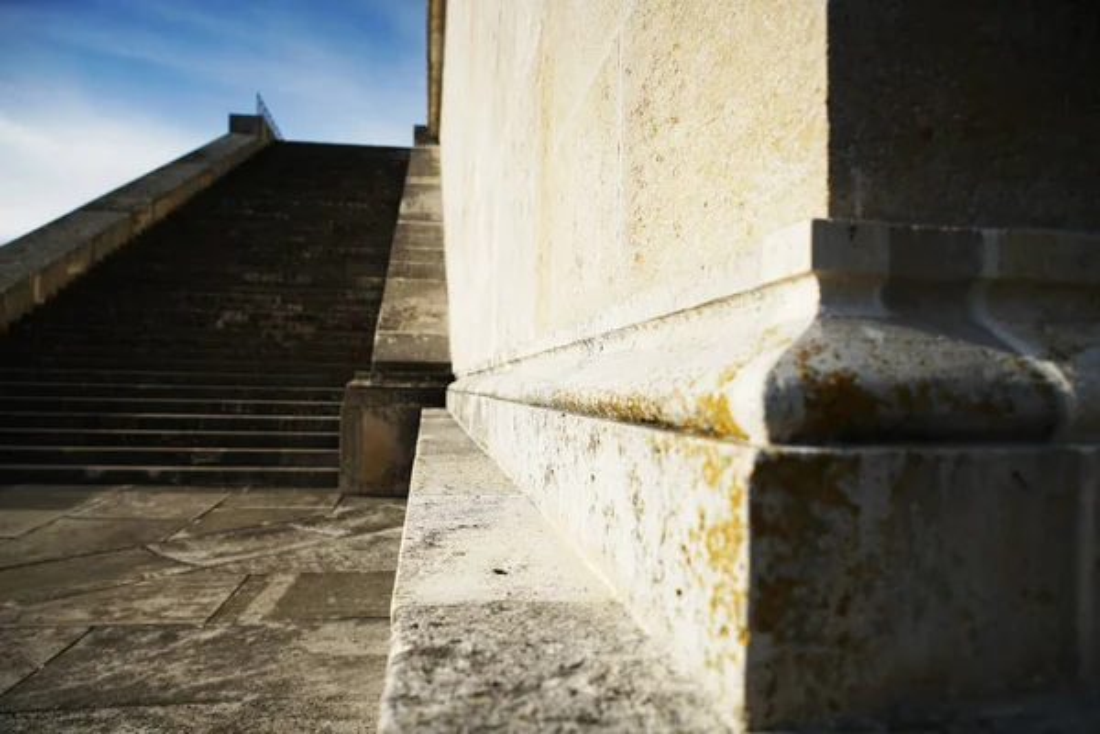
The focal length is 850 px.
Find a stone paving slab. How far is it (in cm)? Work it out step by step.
Location: (142, 602)
Edges: (15, 619), (242, 582)
Span in pixels = √((242 − 15)² + (619 − 582)²) = 230 px
True span ≈ 109.4 cm
Depth = focal length × true span ÷ span in pixels = 850 × 109.4 ÷ 230 = 404.3 cm
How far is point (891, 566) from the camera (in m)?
1.940
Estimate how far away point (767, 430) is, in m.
1.942
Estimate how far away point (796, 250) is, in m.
2.066
